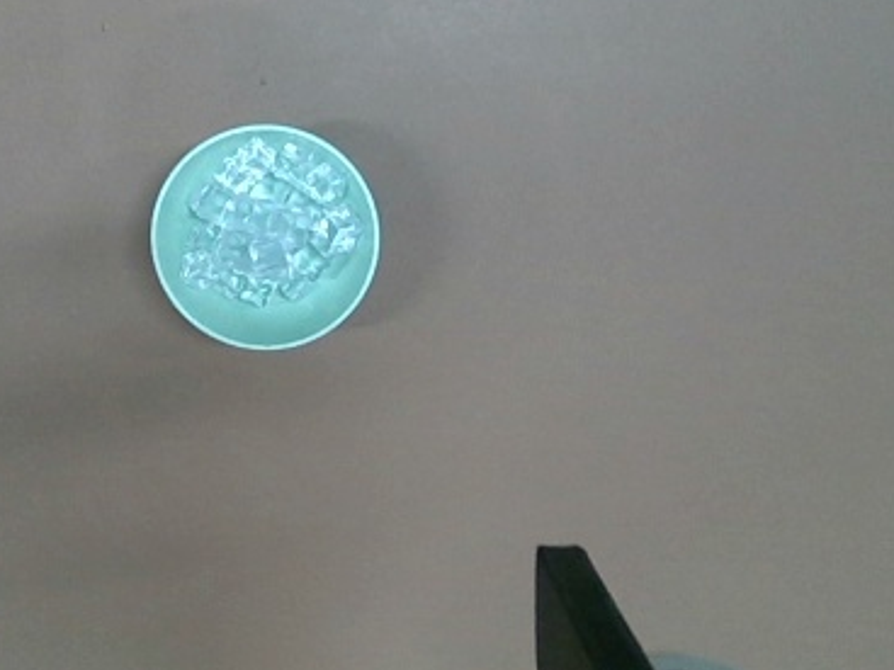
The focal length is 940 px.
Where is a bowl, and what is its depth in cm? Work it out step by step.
Position in the image: (266, 333)
Endpoints: (151, 237), (380, 237)
Apparent size = 380 - 151 = 229 px
Actual size ≈ 13.6 cm
Depth = focal length · actual size / apparent size = 940 · 13.6 / 229 = 55.8 cm
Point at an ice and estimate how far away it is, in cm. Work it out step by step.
Position in the image: (261, 234)
Endpoints: (206, 186), (334, 275)
Apparent size = √((334 - 206)² + (275 - 186)²) = 156 px
Actual size ≈ 9.5 cm
Depth = focal length · actual size / apparent size = 940 · 9.5 / 156 = 57.2 cm
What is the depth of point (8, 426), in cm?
62.3
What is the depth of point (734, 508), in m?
0.631
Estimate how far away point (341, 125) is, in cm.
59.4
